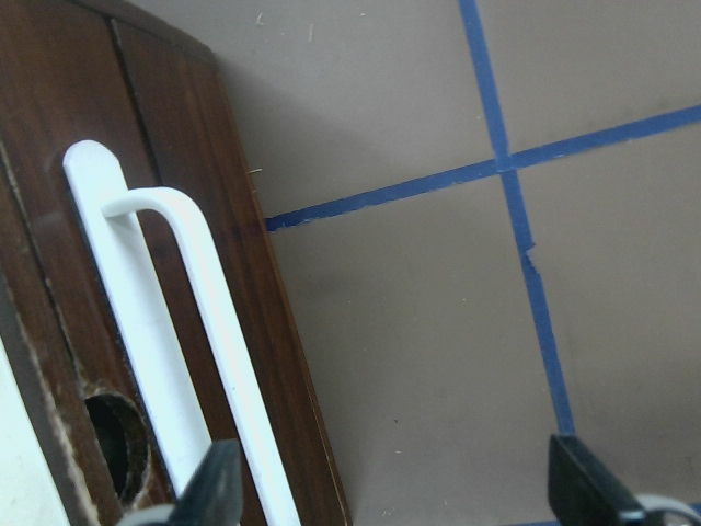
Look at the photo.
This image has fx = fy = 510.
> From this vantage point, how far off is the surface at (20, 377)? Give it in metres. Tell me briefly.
Its depth is about 0.138 meters.
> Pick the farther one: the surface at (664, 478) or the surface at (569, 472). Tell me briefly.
Probably the surface at (664, 478).
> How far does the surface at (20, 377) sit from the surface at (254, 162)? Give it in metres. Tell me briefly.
Somewhere around 0.222 meters.
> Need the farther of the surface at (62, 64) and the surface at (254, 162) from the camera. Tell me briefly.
It would be the surface at (254, 162).
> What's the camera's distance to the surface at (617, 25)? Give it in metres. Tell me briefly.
Estimated at 0.285 meters.
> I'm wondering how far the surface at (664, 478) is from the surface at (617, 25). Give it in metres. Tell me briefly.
0.279 meters or so.
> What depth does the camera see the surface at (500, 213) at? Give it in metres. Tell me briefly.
About 0.314 meters from the camera.
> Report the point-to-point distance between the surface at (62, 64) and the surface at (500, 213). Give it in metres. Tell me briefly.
Around 0.239 meters, point to point.
